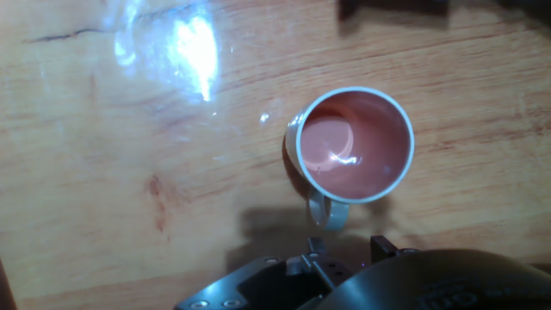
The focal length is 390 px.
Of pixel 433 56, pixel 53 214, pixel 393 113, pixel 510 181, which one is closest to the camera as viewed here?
pixel 393 113

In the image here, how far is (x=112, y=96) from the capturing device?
13.18 inches

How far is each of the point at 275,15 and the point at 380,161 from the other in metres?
0.160

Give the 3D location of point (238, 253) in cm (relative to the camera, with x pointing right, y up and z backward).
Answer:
(-4.0, -9.1, -36.4)

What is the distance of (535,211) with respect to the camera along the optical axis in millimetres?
412

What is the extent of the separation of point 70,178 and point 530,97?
447 millimetres

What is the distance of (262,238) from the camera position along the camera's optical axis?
36.6 cm

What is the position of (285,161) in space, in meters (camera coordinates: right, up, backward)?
(0.004, -0.005, -0.364)

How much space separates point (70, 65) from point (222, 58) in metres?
0.126

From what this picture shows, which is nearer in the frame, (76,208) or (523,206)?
(76,208)

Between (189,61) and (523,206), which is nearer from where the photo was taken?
(189,61)

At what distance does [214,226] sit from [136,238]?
0.069m

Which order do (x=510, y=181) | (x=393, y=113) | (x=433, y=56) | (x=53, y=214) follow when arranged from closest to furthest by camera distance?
(x=393, y=113), (x=53, y=214), (x=433, y=56), (x=510, y=181)

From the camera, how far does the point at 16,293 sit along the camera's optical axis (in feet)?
1.099

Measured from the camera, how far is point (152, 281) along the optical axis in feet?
1.159

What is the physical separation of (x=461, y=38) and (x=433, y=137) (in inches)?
3.92

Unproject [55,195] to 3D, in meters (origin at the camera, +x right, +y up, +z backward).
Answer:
(-0.193, -0.034, -0.334)

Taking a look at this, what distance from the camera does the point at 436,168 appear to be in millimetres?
389

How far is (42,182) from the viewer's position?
331mm

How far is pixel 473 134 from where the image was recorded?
392 mm

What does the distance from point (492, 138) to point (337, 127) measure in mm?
165

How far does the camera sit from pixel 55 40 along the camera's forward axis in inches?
12.75

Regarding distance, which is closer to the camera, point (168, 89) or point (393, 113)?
point (393, 113)
